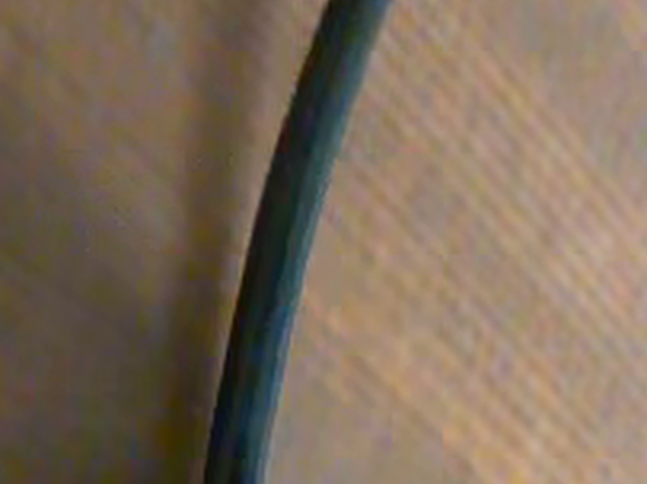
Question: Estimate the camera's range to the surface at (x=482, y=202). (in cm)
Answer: approximately 12.1 centimetres

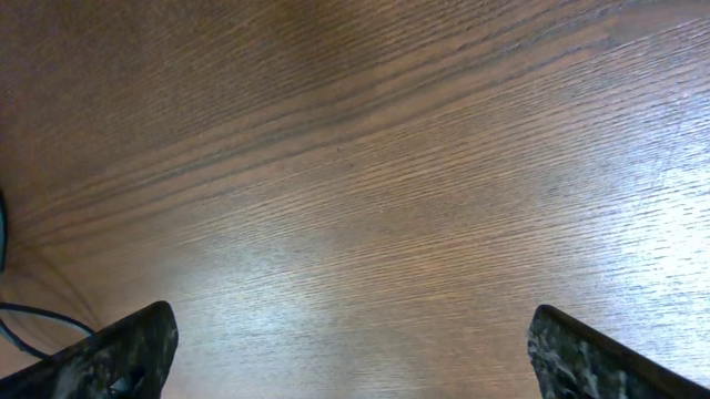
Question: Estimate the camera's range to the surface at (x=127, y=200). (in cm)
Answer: approximately 23.5 centimetres

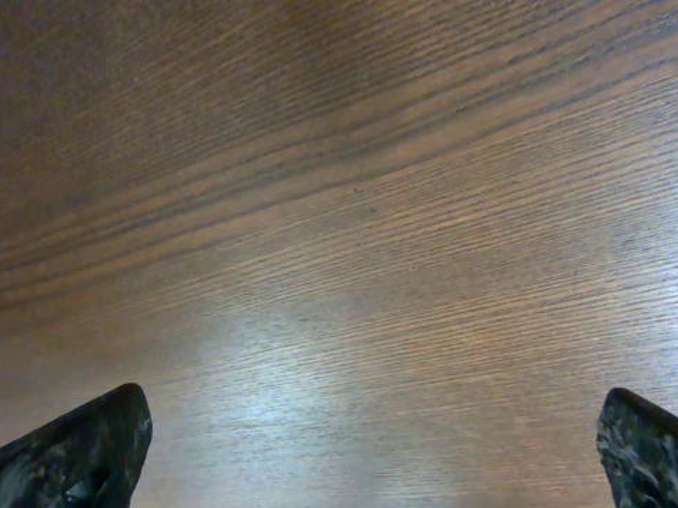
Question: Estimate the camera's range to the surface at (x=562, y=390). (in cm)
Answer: approximately 19.6 centimetres

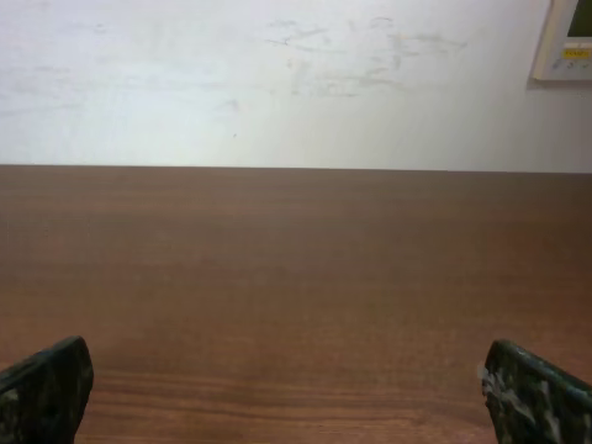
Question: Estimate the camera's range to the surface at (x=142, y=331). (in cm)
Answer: approximately 33.3 centimetres

